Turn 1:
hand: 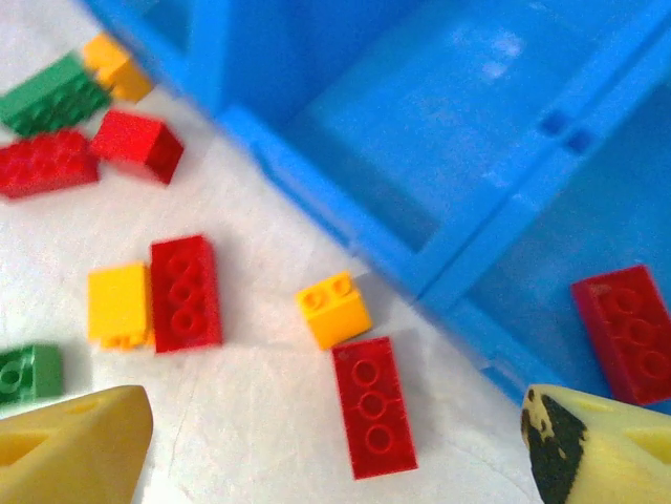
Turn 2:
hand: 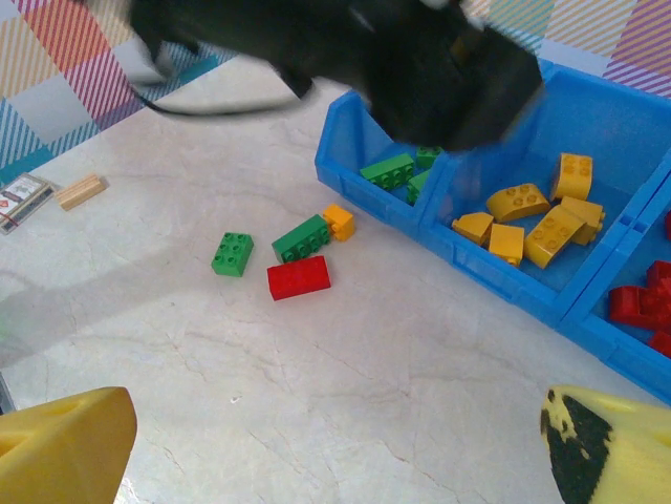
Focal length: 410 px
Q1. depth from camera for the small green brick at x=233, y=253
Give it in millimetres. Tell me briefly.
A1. The small green brick at x=233, y=253 lies at roughly 464 millimeters from the camera.

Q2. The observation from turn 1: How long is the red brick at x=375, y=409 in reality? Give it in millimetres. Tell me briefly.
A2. The real-world length of the red brick at x=375, y=409 comes to approximately 64 millimeters.

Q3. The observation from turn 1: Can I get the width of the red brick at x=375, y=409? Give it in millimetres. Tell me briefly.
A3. To grasp the red brick at x=375, y=409, the gripper must open about 31 millimeters.

